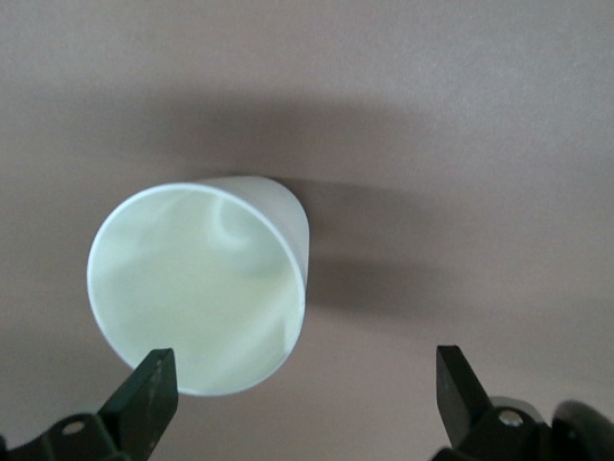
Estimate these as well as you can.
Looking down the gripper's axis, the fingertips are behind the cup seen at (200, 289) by 3.6cm.
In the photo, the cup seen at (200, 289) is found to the left of the gripper.
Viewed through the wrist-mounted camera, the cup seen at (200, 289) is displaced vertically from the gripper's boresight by 1.2cm up.
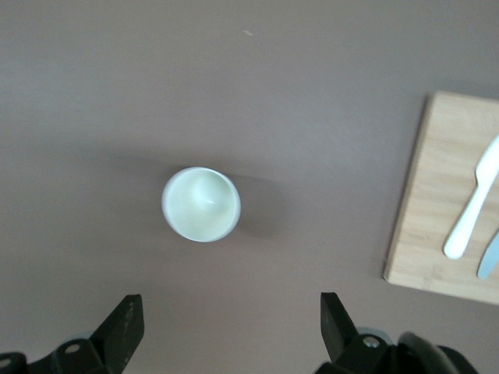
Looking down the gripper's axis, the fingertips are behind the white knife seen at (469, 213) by 19.0cm.
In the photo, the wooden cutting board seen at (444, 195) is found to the right of the gripper.
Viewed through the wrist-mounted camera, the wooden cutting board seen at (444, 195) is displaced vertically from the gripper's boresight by 2.8cm up.
